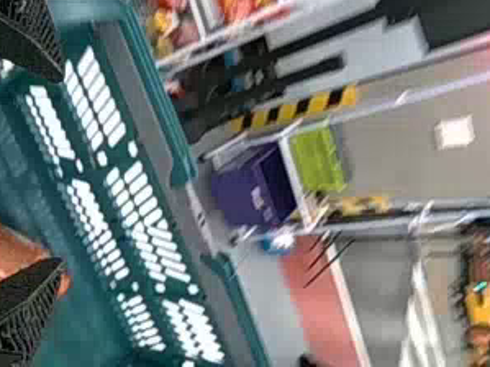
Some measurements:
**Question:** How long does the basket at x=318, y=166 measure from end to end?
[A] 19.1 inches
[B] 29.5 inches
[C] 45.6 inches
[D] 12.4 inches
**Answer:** [D]

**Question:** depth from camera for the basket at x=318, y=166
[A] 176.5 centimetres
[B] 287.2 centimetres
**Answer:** [A]

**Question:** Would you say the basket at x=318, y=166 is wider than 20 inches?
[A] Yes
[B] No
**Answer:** [B]

